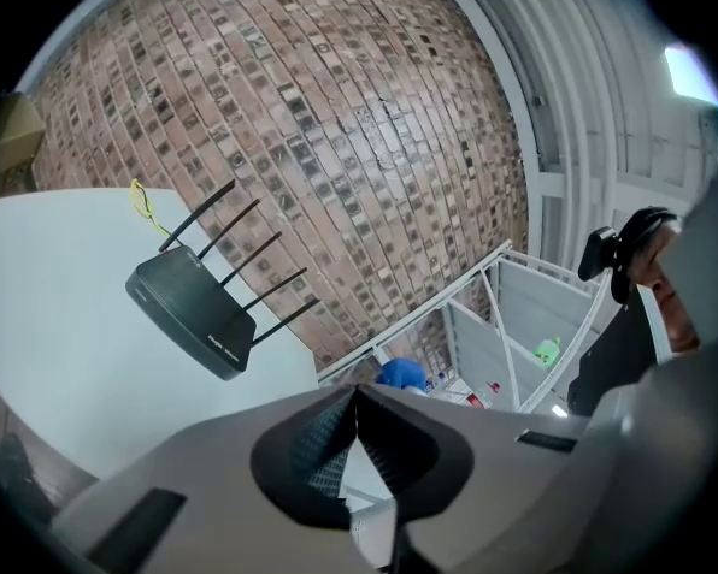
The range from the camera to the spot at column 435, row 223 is 800 millimeters.
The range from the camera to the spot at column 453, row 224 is 839 millimeters.
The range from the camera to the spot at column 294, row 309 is 731 millimeters.
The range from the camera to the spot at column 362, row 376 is 1052 millimeters.
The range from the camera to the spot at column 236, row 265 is 586 millimeters.
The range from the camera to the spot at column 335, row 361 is 926 millimeters.
